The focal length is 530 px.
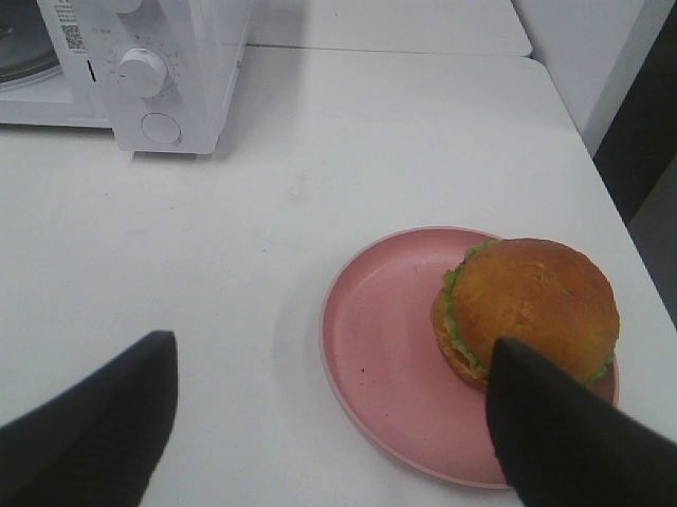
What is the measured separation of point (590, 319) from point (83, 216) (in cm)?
41.8

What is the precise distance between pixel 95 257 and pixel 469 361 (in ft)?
1.02

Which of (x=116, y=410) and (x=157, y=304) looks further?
(x=157, y=304)

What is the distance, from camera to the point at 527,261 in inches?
13.01

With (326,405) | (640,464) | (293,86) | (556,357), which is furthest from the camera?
(293,86)

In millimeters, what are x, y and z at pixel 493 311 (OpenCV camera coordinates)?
(94, 47, 322)

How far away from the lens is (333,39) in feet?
2.31

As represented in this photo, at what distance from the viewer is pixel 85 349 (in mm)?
390

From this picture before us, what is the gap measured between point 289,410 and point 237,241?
0.532 ft

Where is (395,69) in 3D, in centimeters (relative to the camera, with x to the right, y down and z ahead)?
(7.0, -20.6, 66.1)

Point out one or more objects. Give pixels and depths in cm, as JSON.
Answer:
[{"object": "burger", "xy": [529, 311], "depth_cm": 31.3}]

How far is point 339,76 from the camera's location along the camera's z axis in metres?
0.64

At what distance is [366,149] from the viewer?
0.56 metres

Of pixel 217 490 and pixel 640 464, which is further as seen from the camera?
pixel 217 490

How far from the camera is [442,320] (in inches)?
14.47

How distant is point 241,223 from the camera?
47.8 cm

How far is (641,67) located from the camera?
53.1cm

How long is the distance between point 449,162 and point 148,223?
29.9 centimetres
